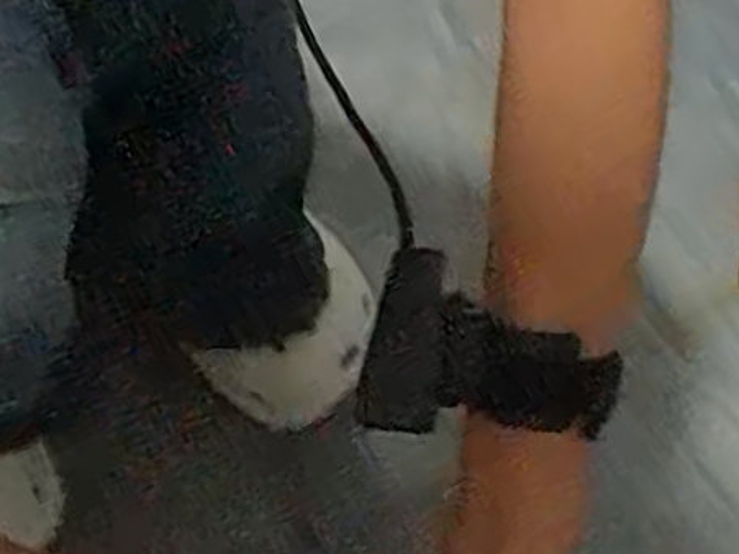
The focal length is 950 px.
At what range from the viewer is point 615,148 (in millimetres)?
300

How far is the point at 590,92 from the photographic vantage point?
296mm

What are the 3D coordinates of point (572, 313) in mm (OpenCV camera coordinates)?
(71, 13, 320)

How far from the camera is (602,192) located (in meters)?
0.307

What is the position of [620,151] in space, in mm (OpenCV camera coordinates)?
(82, -40, 301)

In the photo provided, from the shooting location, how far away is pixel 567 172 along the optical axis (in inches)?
12.11

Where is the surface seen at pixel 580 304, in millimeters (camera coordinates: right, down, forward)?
(73, 9, 319)

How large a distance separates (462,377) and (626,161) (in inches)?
4.06

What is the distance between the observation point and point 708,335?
58.5cm

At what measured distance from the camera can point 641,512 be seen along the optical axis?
52.2cm

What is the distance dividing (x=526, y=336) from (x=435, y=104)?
0.375 m

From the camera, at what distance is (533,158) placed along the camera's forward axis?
0.313 m

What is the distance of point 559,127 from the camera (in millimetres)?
304

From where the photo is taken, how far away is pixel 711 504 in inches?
20.68

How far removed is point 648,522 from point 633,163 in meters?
0.290
